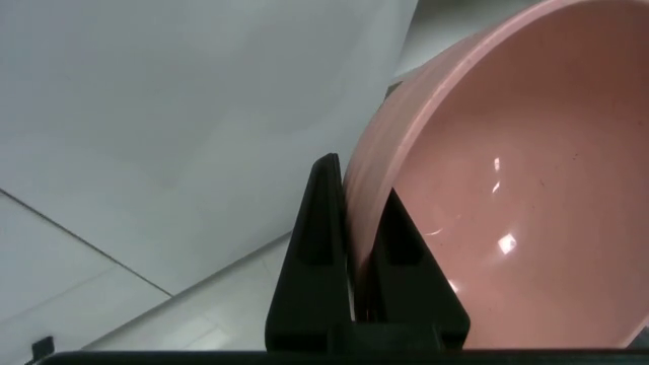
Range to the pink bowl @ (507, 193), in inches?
6.5
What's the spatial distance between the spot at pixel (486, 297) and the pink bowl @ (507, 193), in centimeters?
5.3
